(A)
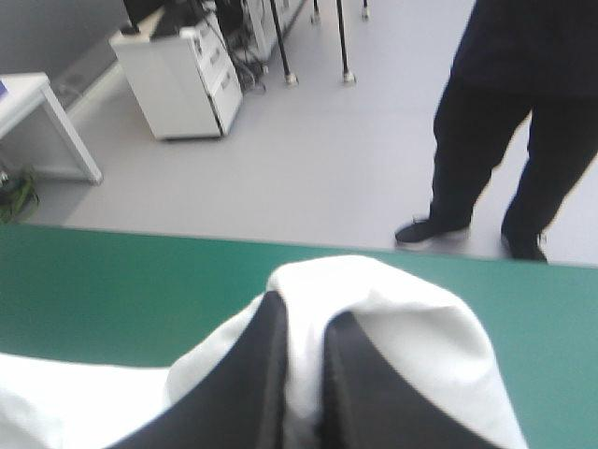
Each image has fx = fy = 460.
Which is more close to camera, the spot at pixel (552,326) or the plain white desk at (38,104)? For the spot at pixel (552,326) versus the plain white desk at (38,104), closer to the camera is the spot at pixel (552,326).
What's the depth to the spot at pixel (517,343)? The picture puts the spot at pixel (517,343) at a depth of 0.58 m.
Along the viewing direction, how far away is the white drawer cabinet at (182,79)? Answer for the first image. The camera is separated from the white drawer cabinet at (182,79) by 2.24 m.
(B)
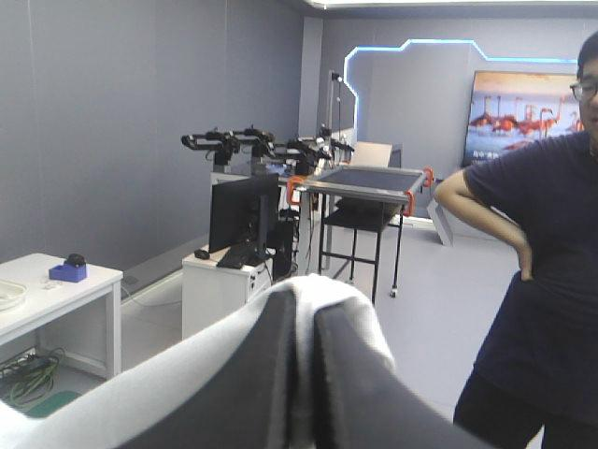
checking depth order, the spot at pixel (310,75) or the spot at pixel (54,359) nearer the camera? Depth-wise, of the spot at pixel (310,75) and the spot at pixel (54,359), the nearer is the spot at pixel (54,359).
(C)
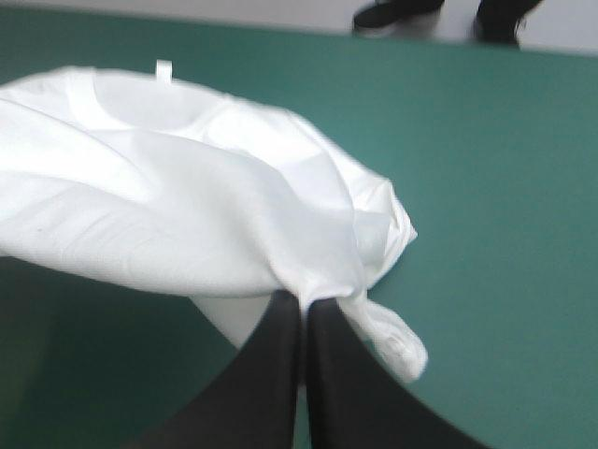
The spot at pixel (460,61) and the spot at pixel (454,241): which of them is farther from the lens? Comparing the spot at pixel (454,241) and the spot at pixel (460,61), the more distant object is the spot at pixel (460,61).
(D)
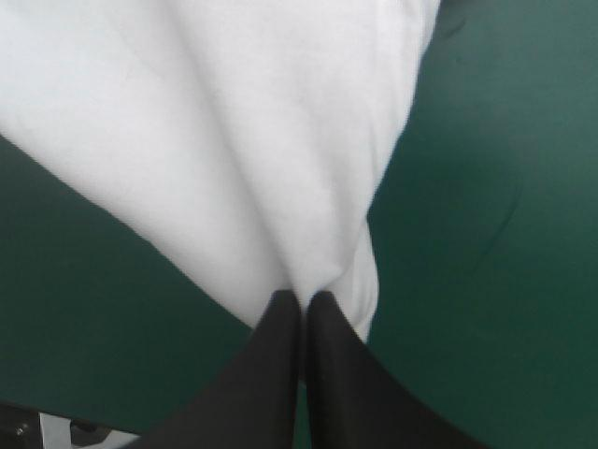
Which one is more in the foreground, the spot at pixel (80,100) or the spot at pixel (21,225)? From the camera's viewpoint, the closer of the spot at pixel (80,100) and the spot at pixel (21,225) is the spot at pixel (80,100).
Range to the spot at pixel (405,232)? Along the camera's viewing axis, the spot at pixel (405,232) is 0.17 m out.
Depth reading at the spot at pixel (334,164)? The spot at pixel (334,164) lies at roughly 0.13 m from the camera.
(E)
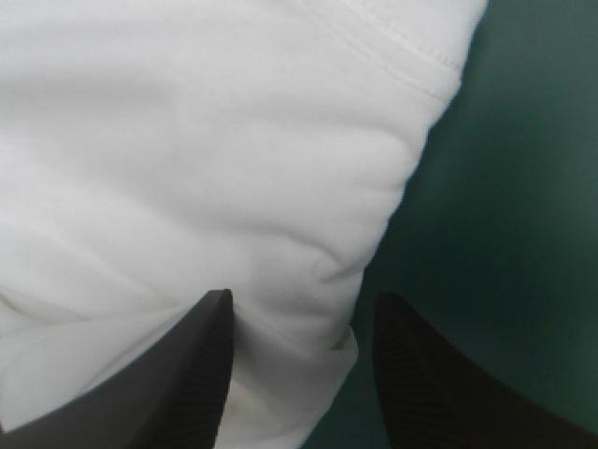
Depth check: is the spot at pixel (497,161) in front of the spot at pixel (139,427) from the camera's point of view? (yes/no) no
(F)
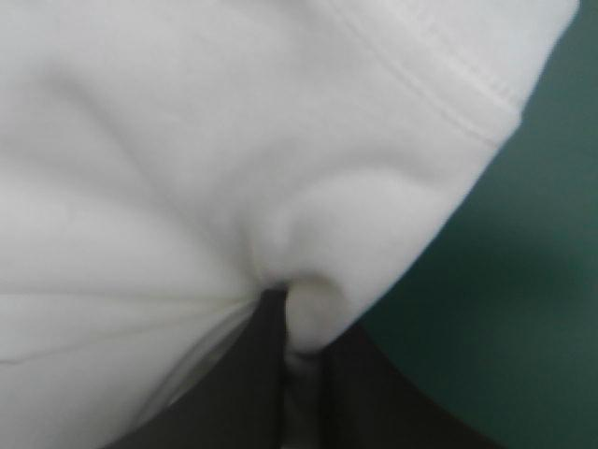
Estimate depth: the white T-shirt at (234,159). The white T-shirt at (234,159) has a depth from the camera of 0.12 m.
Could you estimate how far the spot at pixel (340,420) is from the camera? The camera is separated from the spot at pixel (340,420) by 0.07 m.
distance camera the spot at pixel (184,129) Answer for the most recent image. The spot at pixel (184,129) sits 0.12 m from the camera.
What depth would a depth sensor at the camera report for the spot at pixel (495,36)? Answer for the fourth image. Judging by eye, the spot at pixel (495,36) is 0.15 m from the camera.
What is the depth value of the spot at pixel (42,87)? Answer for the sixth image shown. The range from the camera to the spot at pixel (42,87) is 0.12 m.
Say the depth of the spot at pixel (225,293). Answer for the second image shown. The picture puts the spot at pixel (225,293) at a depth of 2.53 m.
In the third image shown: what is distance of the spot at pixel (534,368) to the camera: The spot at pixel (534,368) appears at a camera distance of 0.36 m.
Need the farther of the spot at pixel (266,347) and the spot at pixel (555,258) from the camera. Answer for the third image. Between the spot at pixel (266,347) and the spot at pixel (555,258), the more distant from the lens is the spot at pixel (555,258).
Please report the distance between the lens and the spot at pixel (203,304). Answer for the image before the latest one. The spot at pixel (203,304) lies at roughly 0.11 m from the camera.
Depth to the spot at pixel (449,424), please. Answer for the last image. The spot at pixel (449,424) sits 0.07 m from the camera.
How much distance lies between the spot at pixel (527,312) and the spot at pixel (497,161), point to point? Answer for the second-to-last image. The distance of the spot at pixel (527,312) from the spot at pixel (497,161) is about 0.04 m.
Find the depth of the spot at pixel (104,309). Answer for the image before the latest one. The spot at pixel (104,309) lies at roughly 0.15 m from the camera.
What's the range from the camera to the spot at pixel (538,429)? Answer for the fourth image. The spot at pixel (538,429) is at a depth of 0.19 m.
